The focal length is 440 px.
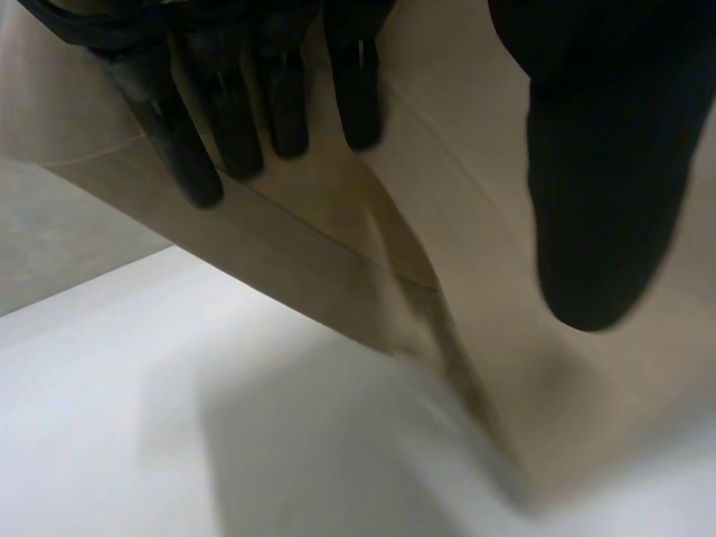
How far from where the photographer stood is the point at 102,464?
20.4cm

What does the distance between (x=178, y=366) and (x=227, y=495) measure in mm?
122

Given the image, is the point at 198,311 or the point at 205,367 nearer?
the point at 205,367

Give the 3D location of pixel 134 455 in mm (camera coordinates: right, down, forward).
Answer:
(-105, 86, 203)

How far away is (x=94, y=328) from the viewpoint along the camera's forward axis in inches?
15.10

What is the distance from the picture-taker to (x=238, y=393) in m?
0.227

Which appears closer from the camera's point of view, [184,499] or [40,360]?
[184,499]

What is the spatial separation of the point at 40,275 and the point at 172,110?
1.862ft

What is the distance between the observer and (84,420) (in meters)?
0.245

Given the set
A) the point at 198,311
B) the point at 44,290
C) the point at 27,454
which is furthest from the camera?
the point at 44,290

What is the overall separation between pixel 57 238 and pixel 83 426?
0.397 metres

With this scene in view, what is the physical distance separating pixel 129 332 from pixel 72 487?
16.7 cm

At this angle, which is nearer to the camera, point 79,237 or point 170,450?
point 170,450

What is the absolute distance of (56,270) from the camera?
55.1 cm

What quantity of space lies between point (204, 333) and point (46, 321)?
261 millimetres

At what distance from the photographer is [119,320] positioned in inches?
15.03

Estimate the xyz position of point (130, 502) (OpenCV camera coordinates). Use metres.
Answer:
(-0.093, 0.094, 0.177)

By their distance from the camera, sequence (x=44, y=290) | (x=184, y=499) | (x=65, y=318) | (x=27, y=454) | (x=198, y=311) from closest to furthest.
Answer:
(x=184, y=499)
(x=27, y=454)
(x=198, y=311)
(x=65, y=318)
(x=44, y=290)

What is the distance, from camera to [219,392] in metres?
0.232

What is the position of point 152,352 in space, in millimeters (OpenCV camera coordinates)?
(-142, 56, 300)

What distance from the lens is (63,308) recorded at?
0.475 m

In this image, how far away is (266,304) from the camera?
31.6cm

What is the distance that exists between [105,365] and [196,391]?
0.109 metres
